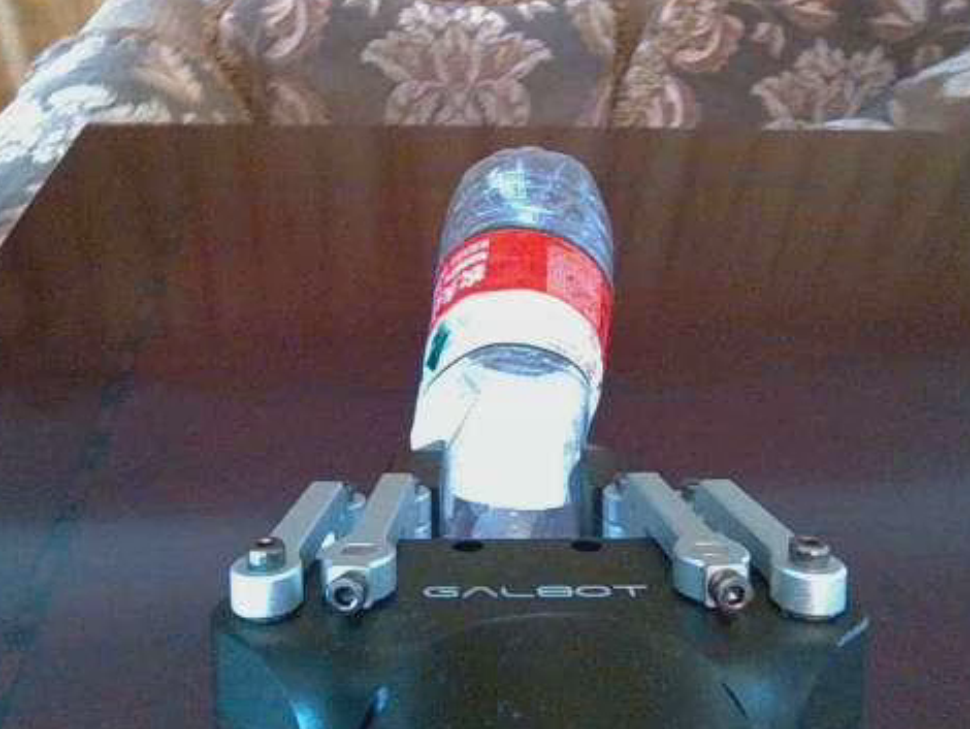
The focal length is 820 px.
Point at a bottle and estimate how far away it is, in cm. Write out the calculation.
Location: (521, 296)
Edges: (429, 333), (603, 357)
Apparent span = √((603 − 429)² + (357 − 333)²) = 176 px
Real span ≈ 5.1 cm
Distance = focal length × real span / apparent span = 820 × 5.1 / 176 = 23.8 cm
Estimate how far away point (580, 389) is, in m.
0.226
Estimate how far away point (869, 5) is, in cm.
138.0
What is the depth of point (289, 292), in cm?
34.8
